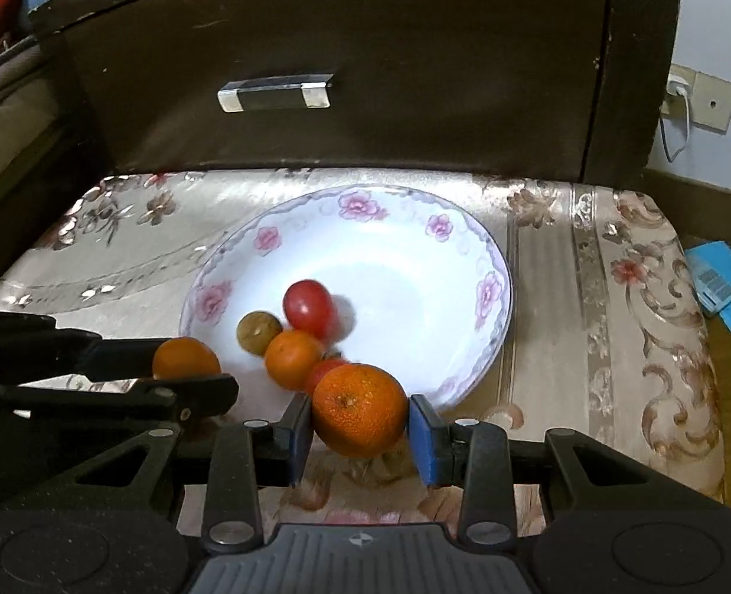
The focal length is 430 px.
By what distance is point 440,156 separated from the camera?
30.2cm

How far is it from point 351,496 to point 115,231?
0.315 metres

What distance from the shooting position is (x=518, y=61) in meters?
0.234

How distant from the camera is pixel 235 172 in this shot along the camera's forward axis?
1.172 ft

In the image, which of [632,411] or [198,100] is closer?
[632,411]

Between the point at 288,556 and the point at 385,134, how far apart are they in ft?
0.965

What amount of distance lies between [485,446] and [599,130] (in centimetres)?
25.4

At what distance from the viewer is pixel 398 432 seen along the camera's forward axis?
0.130 meters

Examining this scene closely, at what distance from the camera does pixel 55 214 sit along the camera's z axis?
15.10 inches

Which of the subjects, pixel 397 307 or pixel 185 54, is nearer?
pixel 397 307

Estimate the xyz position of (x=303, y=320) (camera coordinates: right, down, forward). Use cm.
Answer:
(-3.2, 1.2, 22.5)

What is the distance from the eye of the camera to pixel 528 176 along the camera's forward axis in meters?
0.293

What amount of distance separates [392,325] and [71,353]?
16.3cm

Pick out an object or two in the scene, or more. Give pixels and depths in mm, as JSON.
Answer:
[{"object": "orange", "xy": [185, 359], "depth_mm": 179}, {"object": "brownish small fruit", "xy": [258, 332], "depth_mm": 224}, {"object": "red tomato", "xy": [308, 307], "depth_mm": 225}, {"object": "metal handle", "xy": [276, 92], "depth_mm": 279}]

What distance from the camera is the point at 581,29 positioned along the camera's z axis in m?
0.203

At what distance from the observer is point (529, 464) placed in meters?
0.082

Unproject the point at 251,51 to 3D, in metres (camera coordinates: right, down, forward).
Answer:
(-0.083, -0.179, 0.275)

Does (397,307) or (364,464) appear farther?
(397,307)
